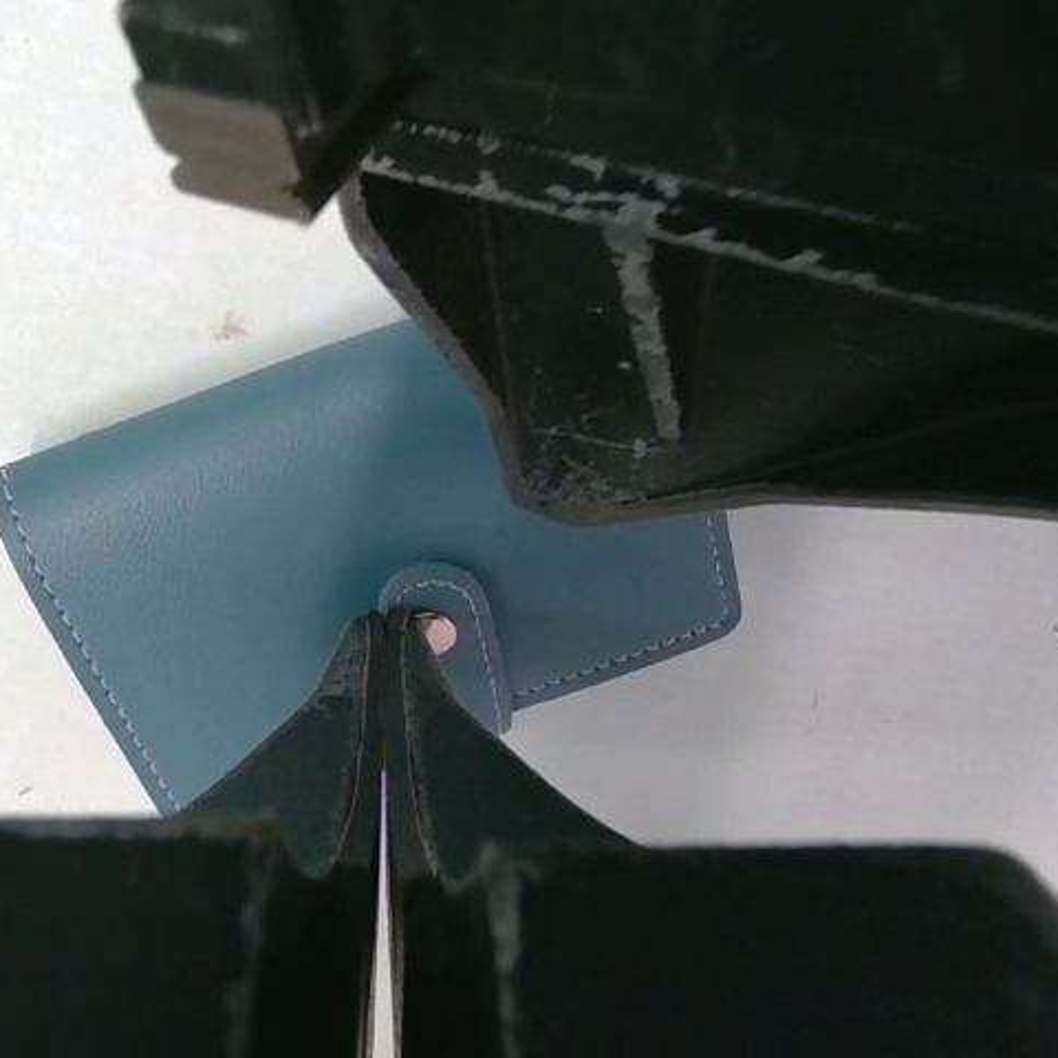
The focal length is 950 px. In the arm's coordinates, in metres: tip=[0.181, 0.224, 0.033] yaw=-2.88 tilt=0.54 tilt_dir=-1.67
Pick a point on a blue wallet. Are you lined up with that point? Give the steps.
Blue wallet: pixel (292, 505)
Spot straight below the gripper: (355, 568)
Gap right in the image: about -0.013 m
Gap up in the image: about 0.020 m
Image right, in the arm's axes = (cos(yaw), sin(yaw)) = (cos(-2.88), sin(-2.88)) = (-0.966, -0.259)
Image up, in the arm's axes = (-sin(yaw), cos(yaw)) = (0.259, -0.966)
Move = gap right * image right + gap up * image up = -0.013 * (-0.966, -0.259) + 0.020 * (0.259, -0.966) = (0.018, -0.016) m
Goal = tip + move = (0.181, 0.224) + (0.018, -0.016) = (0.199, 0.208) m
Length of the move = sqrt(0.018^2 + (-0.016)^2) = 0.024 m
Lined up (within 0.02 m)? 0.024 >= 0.02, so no
